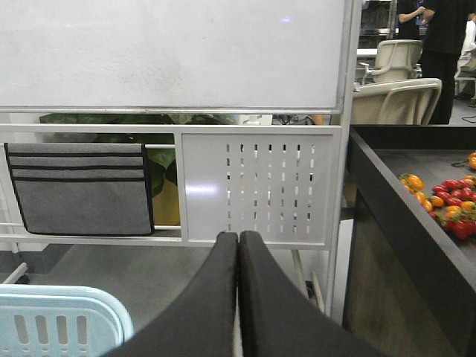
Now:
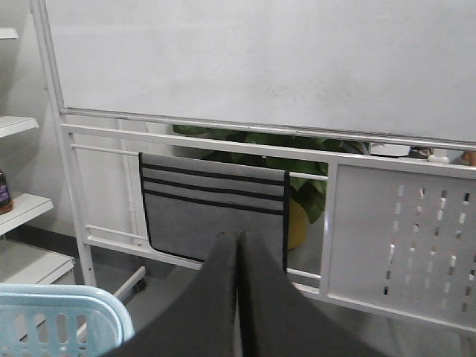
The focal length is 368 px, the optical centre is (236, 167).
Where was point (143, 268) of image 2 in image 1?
[25, 264]
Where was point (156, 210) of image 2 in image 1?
[28, 194]
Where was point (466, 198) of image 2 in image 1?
[270, 148]
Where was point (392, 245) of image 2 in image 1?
[228, 191]
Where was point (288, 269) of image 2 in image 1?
[156, 226]
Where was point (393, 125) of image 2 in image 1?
[215, 100]
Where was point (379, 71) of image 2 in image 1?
[199, 60]
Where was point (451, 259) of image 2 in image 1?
[268, 195]
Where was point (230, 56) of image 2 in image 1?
[81, 50]
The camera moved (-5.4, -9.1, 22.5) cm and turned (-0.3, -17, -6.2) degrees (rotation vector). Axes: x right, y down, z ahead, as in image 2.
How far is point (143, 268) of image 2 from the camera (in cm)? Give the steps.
Match in image 1: (25, 264)
Lens distortion: small
With the camera's turn undone = (25, 264) rotated by (0.3, 17, 6.2) degrees = (144, 236)
Disparity in y = 236 - 268 = -32 px
Pixels from centre = 236 - 167 = 69 px
Depth = (focal length × move down - pixels from centre × move ahead) / disparity = (368 × (-9.1) - 69 × 22.5) / (-32) = (-3348.8 - 1552.5) / (-32) = -4901.3 / (-32) = 153.2 cm
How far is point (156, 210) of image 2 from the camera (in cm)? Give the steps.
Match in image 1: (28, 194)
Lens distortion: small
With the camera's turn undone = (28, 194) rotated by (0.3, 17, 6.2) degrees = (153, 175)
Disparity in y = 175 - 210 = -35 px
Pixels from centre = 175 - 167 = 8 px
Depth = (focal length × move down - pixels from centre × move ahead) / disparity = (368 × (-9.1) - 8 × 22.5) / (-35) = (-3348.8 - 180) / (-35) = -3528.8 / (-35) = 100.8 cm
